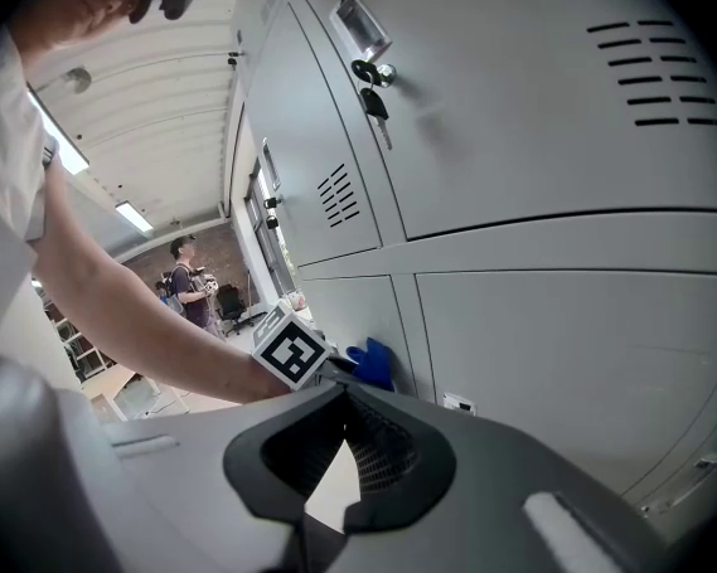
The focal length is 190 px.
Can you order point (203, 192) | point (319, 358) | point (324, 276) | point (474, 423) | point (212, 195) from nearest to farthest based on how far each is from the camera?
point (474, 423), point (319, 358), point (324, 276), point (203, 192), point (212, 195)

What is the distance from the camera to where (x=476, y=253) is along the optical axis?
0.12 meters

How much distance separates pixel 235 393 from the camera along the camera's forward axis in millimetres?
181

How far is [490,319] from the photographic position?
0.430 feet

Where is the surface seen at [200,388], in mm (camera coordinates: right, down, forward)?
(-186, 120, 166)

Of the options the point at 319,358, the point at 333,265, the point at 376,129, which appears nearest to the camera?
the point at 376,129

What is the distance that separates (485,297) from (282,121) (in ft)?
1.19

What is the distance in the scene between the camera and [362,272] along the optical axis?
235mm

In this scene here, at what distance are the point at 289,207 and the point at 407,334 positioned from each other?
0.29m

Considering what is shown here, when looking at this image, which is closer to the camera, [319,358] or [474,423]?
[474,423]

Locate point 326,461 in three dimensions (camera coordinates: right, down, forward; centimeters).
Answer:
(-1.6, 9.6, 8.0)

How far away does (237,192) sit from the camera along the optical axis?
2.97m

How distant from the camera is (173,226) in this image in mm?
2998

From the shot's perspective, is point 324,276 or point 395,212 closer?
point 395,212

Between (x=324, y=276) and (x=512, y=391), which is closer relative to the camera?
(x=512, y=391)

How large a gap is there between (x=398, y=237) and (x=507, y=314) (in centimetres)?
11.0

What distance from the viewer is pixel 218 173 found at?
2.49m

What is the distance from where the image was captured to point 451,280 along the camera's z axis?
148 mm

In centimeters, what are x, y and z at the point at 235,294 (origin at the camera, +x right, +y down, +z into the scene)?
(-271.1, 15.0, 371.1)

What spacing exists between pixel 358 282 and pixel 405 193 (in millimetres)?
129

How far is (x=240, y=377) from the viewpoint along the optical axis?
18.4 cm

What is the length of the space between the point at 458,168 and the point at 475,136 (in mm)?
24

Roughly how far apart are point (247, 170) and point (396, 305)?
3.41m
